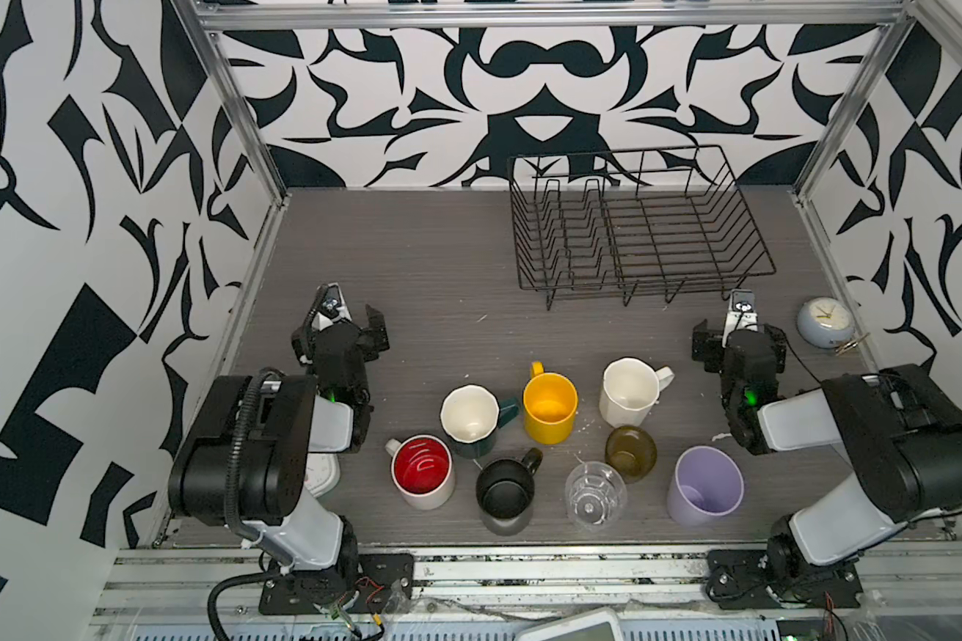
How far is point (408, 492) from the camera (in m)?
0.759
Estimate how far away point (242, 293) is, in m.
1.126
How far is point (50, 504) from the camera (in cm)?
66.9
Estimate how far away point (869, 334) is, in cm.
105.3
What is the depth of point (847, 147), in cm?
113.8
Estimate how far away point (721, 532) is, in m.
0.800
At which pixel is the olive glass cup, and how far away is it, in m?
(632, 452), 0.859 m
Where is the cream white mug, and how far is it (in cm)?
(630, 387), 88.8 cm
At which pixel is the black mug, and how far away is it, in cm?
(505, 488), 82.7 cm
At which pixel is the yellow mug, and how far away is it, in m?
(549, 403), 0.902 m
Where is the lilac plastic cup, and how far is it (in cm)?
(710, 485), 79.5 cm
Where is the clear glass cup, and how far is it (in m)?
(596, 492), 0.830 m
